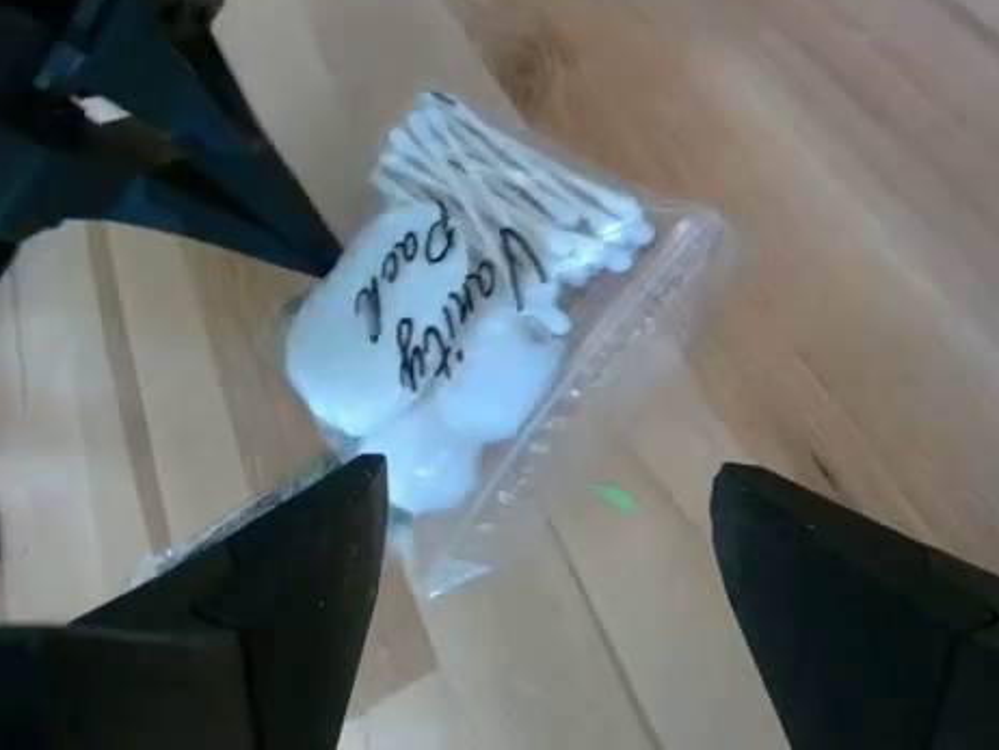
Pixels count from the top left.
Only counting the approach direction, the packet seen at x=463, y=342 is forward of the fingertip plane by 44 millimetres.
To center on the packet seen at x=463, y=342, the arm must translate left.
